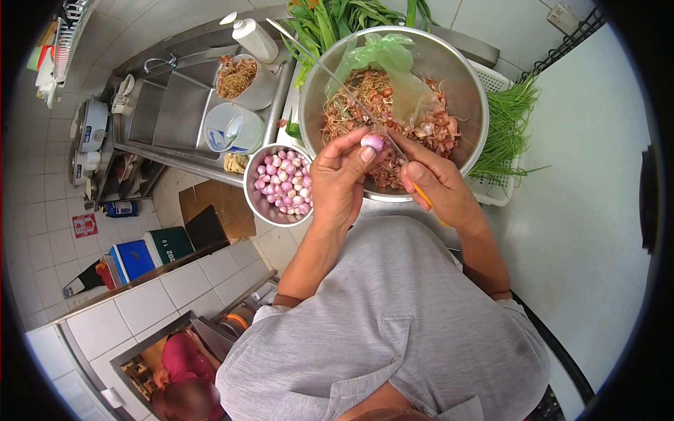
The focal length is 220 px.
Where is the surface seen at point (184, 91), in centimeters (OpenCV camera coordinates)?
(-84.1, -63.9, 93.8)

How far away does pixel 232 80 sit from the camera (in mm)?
471

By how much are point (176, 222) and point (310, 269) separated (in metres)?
2.09

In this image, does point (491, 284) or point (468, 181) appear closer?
point (491, 284)

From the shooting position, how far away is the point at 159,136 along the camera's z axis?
853 mm

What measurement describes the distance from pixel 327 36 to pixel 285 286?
522 mm

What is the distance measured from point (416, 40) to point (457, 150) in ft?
0.79

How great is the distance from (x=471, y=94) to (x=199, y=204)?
6.716ft

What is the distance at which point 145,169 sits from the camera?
1580mm

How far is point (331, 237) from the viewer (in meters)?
0.31

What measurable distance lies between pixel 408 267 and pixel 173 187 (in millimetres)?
2292

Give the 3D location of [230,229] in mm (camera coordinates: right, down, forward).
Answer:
(-800, 247, 1643)

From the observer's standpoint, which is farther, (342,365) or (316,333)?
(316,333)

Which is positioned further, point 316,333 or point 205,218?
point 205,218

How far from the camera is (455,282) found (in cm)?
24.5

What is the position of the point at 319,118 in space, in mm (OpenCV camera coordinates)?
(-19, -176, 445)

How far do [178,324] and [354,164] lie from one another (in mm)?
1110

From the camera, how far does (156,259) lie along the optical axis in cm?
131.4

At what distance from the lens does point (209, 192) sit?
5.523 feet

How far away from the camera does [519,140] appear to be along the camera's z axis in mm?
364

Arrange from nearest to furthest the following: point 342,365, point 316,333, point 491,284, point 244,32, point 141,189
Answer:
point 342,365 < point 316,333 < point 491,284 < point 244,32 < point 141,189

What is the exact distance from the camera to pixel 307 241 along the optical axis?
325 millimetres

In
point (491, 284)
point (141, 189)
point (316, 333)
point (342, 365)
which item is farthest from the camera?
point (141, 189)
